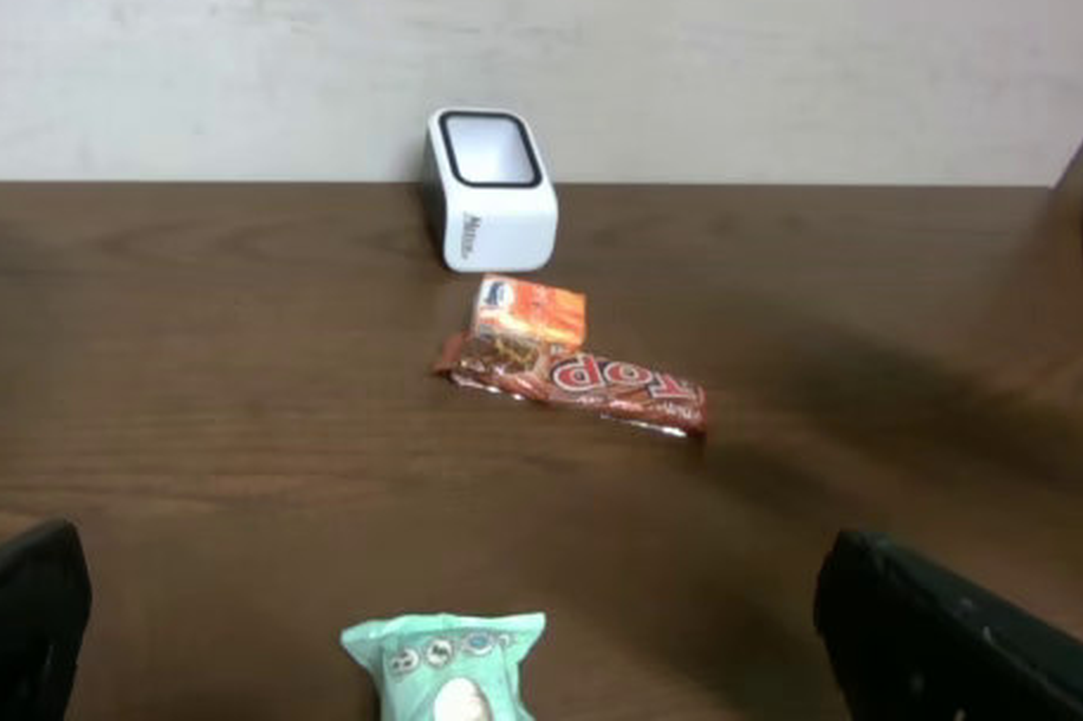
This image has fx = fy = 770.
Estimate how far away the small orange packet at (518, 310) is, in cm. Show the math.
Actual span ≈ 7.5 cm
Edge pixels: (477, 303), (584, 323)
Apparent span = √((584 - 477)² + (323 - 303)²) = 109 px
Distance = focal length · actual span / apparent span = 770 · 7.5 / 109 = 53.0 cm
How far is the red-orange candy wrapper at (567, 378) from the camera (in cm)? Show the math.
Actual span ≈ 16.8 cm
Edge pixels: (446, 350), (706, 411)
Apparent span = √((706 - 446)² + (411 - 350)²) = 267 px
Distance = focal length · actual span / apparent span = 770 · 16.8 / 267 = 48.4 cm
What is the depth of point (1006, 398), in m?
0.556
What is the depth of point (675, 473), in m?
0.446
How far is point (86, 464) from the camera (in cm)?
38.9
